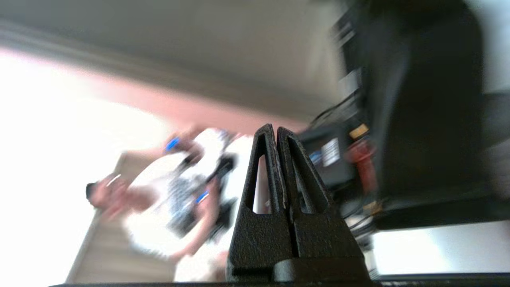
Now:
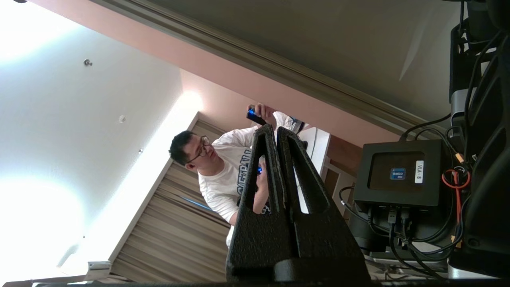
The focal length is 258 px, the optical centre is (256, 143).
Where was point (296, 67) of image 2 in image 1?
[210, 81]
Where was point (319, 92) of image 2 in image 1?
[238, 101]
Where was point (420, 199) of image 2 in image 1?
[338, 176]
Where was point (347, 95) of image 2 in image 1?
[265, 100]
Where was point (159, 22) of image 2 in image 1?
[46, 52]
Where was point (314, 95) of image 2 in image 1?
[234, 105]
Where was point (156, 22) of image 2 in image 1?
[42, 52]
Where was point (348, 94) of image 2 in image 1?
[266, 99]
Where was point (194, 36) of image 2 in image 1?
[93, 62]
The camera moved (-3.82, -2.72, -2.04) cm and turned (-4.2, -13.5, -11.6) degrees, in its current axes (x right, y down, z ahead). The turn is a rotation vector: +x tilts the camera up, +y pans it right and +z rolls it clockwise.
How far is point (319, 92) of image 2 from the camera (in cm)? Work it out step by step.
Same point in image 1: (238, 101)
Lens distortion: small
Without the rotation = (238, 101) rotated by (4.2, 13.5, 11.6) degrees = (310, 84)
Parallax in x = 310 − 319 = -9 px, too small to triangulate
Depth ≈ 100.6 cm
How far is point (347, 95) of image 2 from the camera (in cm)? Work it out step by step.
Same point in image 1: (265, 100)
Lens distortion: small
Without the rotation = (265, 100) rotated by (4.2, 13.5, 11.6) degrees = (339, 87)
Parallax in x = 339 − 347 = -8 px, too small to triangulate
Depth ≈ 100.7 cm
